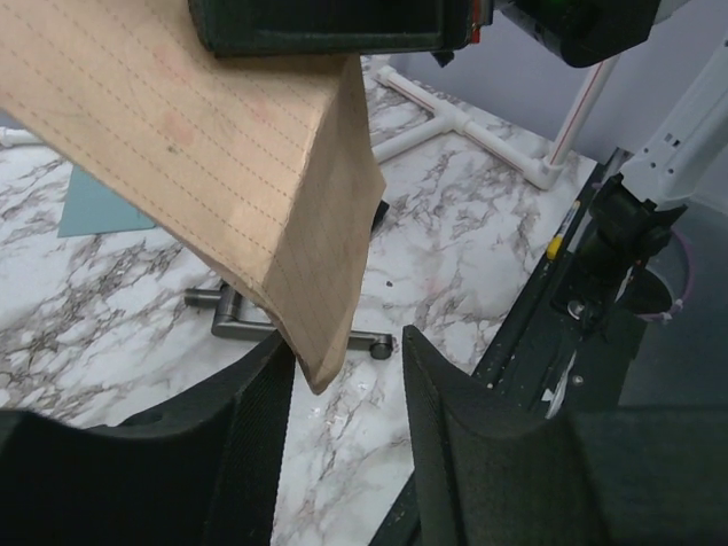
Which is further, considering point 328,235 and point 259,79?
point 328,235

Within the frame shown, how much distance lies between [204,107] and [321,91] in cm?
3.6

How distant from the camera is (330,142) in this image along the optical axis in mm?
126

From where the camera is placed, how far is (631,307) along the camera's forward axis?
1.879 ft

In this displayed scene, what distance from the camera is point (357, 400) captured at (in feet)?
1.51

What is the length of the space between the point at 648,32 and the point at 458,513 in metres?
0.28

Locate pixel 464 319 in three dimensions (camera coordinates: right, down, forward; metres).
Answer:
(0.121, 0.056, 0.538)

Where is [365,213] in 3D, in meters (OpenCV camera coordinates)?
(0.000, -0.022, 0.172)

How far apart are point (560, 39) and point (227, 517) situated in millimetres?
255

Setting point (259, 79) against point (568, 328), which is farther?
point (568, 328)

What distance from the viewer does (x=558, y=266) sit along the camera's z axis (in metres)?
0.61

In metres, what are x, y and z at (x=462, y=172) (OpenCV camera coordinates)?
(0.156, -0.159, 0.712)

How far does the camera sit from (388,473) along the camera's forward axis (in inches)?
16.59

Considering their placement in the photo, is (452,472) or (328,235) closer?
(452,472)

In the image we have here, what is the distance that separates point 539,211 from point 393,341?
1.087 ft

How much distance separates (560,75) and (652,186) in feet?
1.27

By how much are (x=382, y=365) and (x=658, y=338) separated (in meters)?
0.35

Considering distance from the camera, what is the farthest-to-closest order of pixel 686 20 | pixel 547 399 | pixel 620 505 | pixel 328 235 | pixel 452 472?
pixel 686 20, pixel 547 399, pixel 328 235, pixel 452 472, pixel 620 505

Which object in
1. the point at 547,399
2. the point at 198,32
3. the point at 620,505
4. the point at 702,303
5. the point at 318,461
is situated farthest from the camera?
the point at 702,303

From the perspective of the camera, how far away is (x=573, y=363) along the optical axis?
51.3 cm

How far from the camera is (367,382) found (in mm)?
476

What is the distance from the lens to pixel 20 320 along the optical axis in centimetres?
47.9

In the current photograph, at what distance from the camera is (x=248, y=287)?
9.2 centimetres
